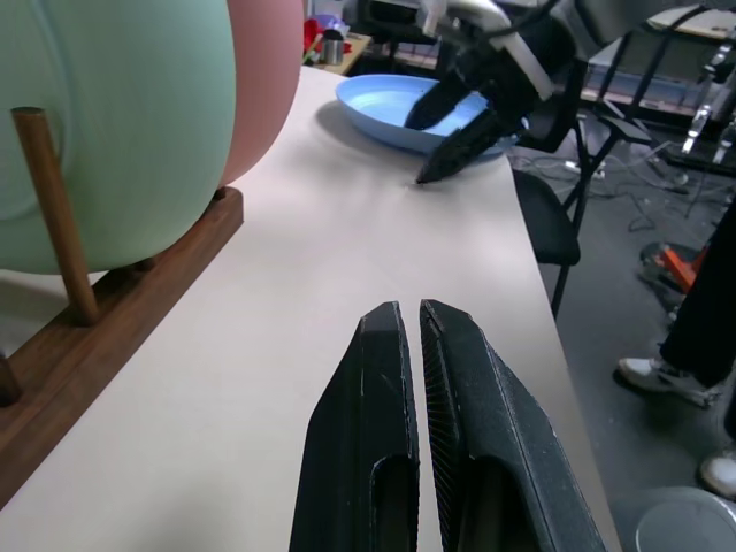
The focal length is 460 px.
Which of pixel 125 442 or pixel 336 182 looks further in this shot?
pixel 336 182

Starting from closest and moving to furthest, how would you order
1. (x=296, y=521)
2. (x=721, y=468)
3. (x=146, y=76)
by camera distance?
(x=296, y=521) < (x=146, y=76) < (x=721, y=468)

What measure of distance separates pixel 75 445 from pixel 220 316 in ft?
0.257

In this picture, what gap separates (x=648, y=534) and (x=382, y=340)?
1.094 feet

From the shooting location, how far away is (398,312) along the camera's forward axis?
9.4 cm

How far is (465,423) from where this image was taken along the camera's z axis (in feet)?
0.202

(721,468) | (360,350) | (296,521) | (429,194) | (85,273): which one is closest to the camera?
(296,521)

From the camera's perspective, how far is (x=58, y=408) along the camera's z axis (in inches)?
5.66

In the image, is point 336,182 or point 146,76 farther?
point 336,182

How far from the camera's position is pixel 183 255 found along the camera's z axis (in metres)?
0.210

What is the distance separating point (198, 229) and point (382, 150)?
0.226 metres

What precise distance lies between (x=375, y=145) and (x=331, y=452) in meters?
0.382

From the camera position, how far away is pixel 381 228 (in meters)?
0.300

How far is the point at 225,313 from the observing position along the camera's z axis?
0.215m

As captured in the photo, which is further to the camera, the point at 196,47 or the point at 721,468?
the point at 721,468

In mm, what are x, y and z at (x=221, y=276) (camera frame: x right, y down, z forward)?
(-77, -1, 236)

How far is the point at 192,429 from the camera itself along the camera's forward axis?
0.544 ft

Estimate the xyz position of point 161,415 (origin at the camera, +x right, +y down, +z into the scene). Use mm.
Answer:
(-78, 52, 168)

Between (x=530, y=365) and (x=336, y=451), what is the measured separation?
182mm

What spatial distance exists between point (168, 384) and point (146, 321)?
0.030m

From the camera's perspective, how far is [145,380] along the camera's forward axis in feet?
0.588

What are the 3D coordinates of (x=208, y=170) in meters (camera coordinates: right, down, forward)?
(-0.054, -0.036, 0.152)

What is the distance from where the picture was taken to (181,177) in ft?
0.482
